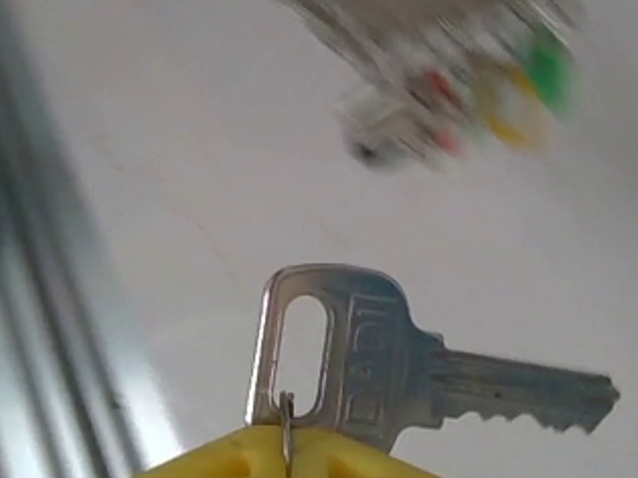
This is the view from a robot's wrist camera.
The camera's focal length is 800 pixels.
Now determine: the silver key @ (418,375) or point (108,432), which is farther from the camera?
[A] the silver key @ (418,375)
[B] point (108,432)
B
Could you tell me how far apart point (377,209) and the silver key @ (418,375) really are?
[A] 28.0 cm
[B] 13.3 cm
A
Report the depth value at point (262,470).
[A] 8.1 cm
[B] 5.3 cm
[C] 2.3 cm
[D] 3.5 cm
A
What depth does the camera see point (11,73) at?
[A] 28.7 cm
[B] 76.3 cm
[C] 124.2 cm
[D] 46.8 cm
D
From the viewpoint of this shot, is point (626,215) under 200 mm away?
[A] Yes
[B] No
B
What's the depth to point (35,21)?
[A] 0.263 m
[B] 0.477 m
B
